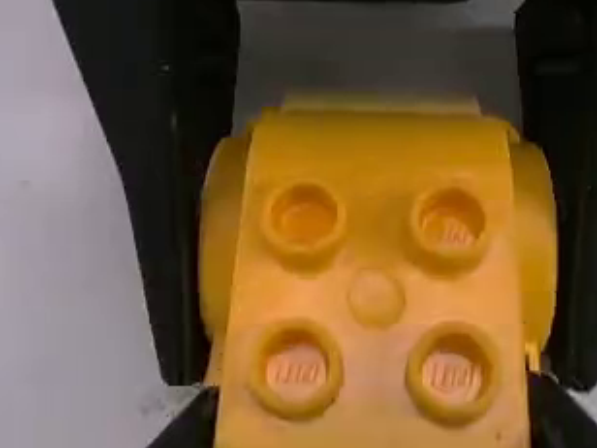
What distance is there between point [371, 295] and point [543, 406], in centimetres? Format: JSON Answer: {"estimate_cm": 2.2}
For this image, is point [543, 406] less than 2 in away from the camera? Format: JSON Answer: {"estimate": false}
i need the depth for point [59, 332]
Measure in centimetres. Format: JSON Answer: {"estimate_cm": 14.8}
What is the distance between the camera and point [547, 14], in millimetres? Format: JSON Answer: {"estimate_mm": 130}
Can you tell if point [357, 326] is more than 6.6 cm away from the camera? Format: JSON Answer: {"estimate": true}
